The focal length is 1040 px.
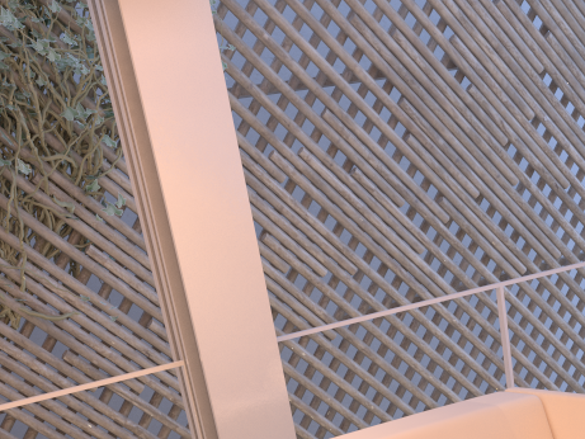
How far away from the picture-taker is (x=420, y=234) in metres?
4.16

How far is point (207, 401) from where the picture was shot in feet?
6.56

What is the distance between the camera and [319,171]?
3.96 meters

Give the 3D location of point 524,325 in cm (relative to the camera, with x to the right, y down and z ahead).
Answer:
(96, 40, 449)

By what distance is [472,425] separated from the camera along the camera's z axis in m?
1.71

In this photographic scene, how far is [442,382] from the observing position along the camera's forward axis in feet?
13.7

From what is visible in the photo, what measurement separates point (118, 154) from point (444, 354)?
8.49 ft

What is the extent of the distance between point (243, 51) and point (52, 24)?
61 centimetres

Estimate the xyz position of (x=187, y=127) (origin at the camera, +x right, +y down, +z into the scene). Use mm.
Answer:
(-171, -134, 1943)

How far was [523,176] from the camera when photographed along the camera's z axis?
4446mm

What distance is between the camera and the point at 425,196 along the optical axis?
13.7 feet

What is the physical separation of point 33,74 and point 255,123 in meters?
0.75

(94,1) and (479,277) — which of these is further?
(479,277)

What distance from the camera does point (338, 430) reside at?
12.8ft

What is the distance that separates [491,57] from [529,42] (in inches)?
7.9

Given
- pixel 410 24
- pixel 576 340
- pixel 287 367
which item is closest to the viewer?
pixel 287 367

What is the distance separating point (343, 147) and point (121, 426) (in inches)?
49.2

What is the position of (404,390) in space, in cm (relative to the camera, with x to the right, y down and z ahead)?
(43, 62, 414)

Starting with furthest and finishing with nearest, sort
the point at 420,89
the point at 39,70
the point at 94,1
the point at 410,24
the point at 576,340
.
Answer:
the point at 410,24 > the point at 576,340 > the point at 420,89 > the point at 39,70 > the point at 94,1

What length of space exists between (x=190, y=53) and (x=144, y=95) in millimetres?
107

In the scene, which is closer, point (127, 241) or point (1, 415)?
point (127, 241)

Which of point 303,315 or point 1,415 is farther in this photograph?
point 1,415

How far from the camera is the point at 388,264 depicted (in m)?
4.08
